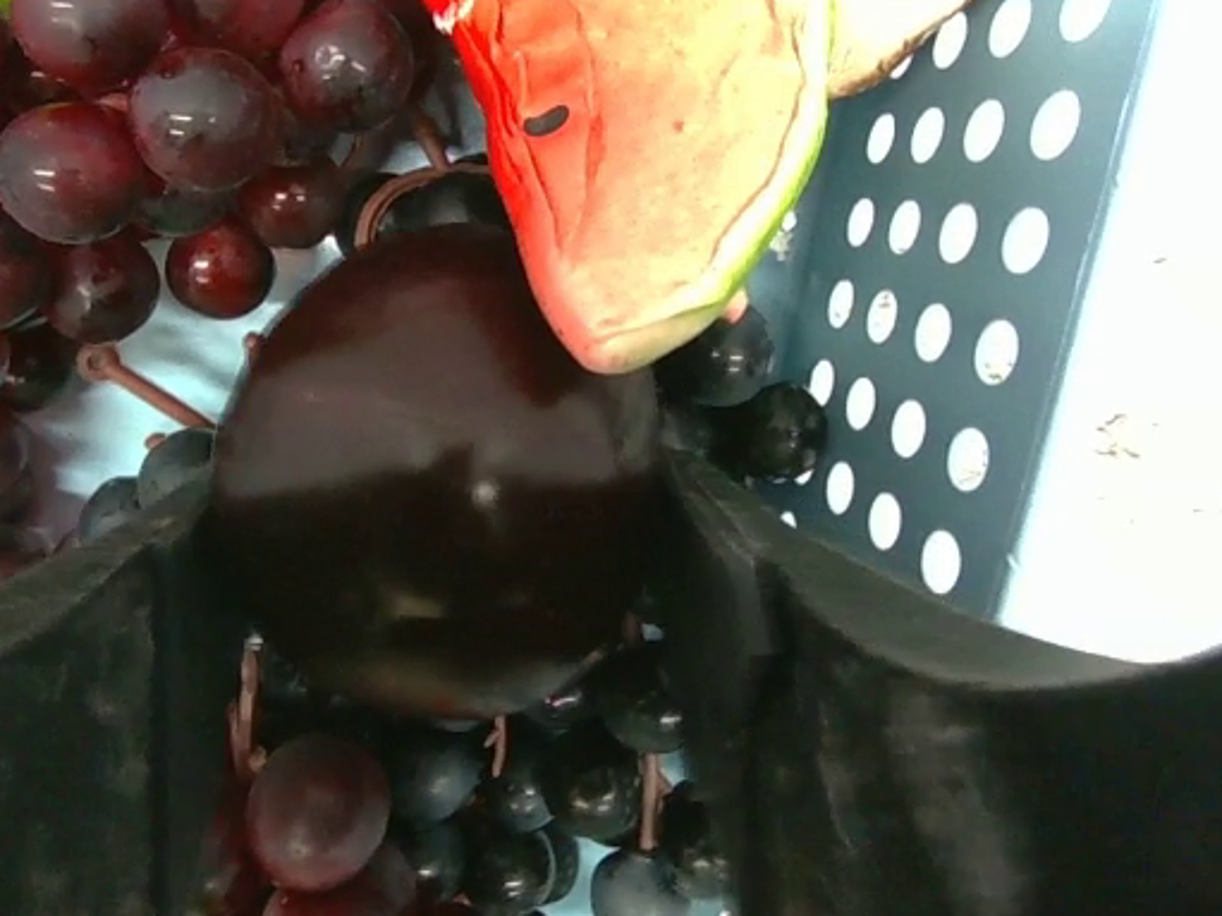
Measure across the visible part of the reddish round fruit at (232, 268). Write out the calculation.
True size ≈ 1.7 cm
Edge pixels: (173, 291), (271, 254)
Apparent size = sqrt((271 - 173)^2 + (291 - 254)^2) = 105 px
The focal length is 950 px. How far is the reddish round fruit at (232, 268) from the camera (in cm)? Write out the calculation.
Distance from the camera = focal length * true size / apparent size = 950 * 1.7 / 105 = 15.4 cm
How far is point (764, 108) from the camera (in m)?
0.10
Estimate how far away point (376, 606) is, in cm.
11.0
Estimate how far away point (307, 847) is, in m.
0.13
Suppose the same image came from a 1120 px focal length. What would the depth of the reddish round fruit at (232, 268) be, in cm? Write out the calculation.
Distance from the camera = focal length * true size / apparent size = 1120 * 1.7 / 105 = 18.1 cm
